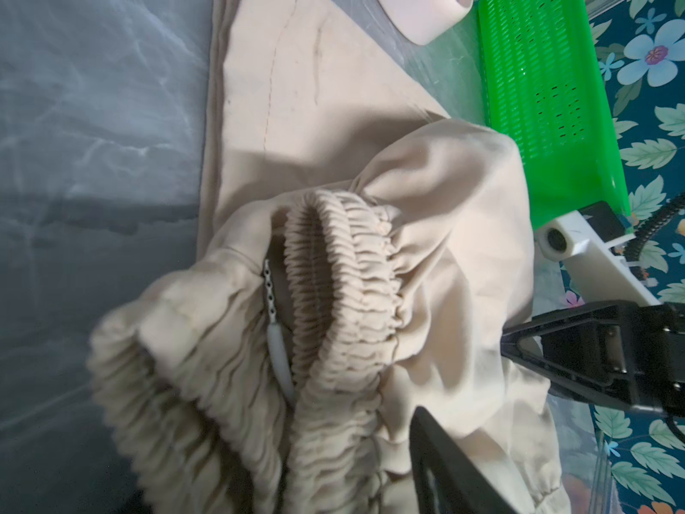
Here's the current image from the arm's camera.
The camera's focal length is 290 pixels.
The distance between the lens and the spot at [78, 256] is 2.9 inches.
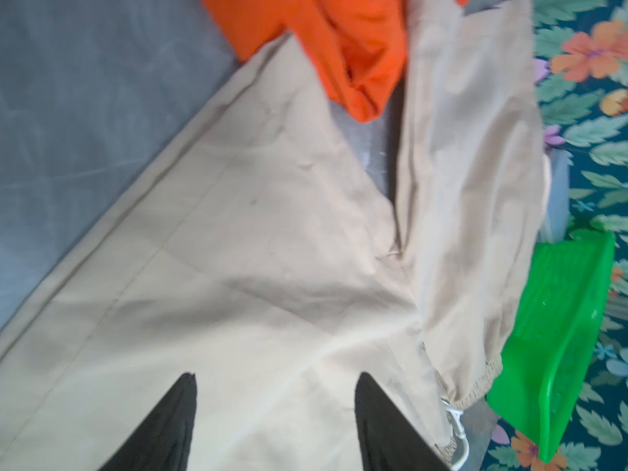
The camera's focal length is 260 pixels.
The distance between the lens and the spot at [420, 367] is 13.0 inches.
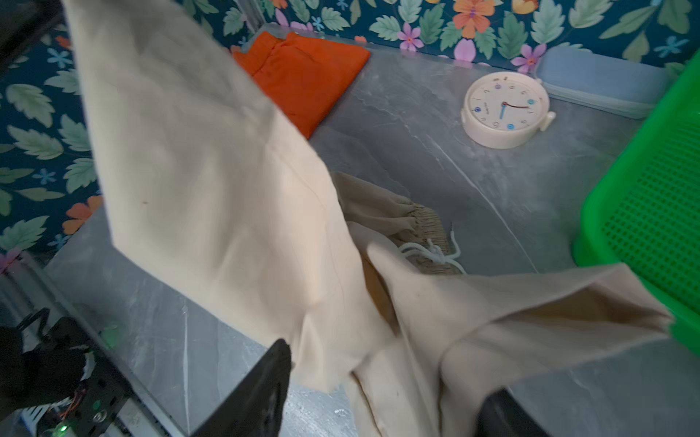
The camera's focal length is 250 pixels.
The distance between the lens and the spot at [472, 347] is 3.4 inches.
